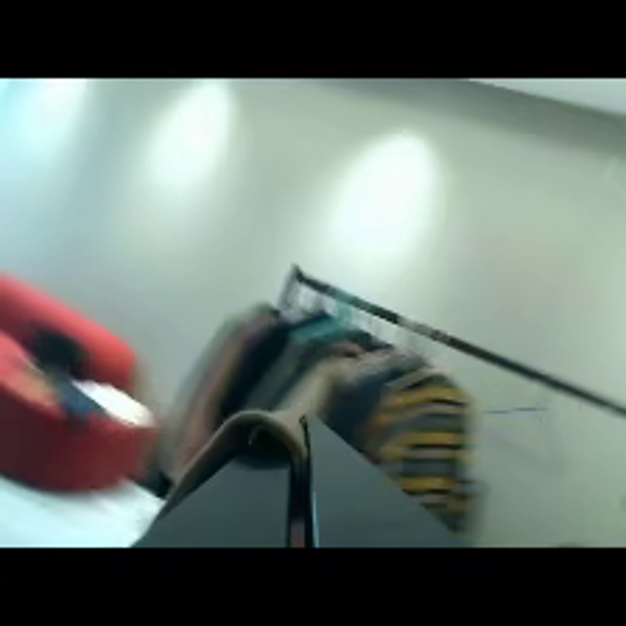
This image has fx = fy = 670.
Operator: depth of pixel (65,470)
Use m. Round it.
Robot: Approx. 1.83 m.
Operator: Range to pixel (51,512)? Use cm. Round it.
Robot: Approx. 158 cm.
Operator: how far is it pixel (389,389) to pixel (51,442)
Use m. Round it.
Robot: Approx. 0.96 m.
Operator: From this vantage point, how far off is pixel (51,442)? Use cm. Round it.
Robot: Approx. 184 cm.
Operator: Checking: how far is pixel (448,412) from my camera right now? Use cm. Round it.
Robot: Approx. 156 cm.
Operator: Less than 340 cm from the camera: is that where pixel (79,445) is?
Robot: Yep.
